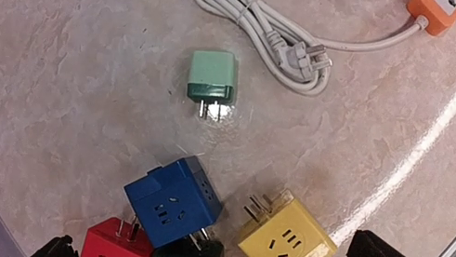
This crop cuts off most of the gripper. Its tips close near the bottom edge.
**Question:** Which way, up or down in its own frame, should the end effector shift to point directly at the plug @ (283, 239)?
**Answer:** Down.

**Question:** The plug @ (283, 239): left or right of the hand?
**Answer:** Right.

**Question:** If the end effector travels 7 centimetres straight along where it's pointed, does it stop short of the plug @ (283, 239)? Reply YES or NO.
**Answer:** YES.

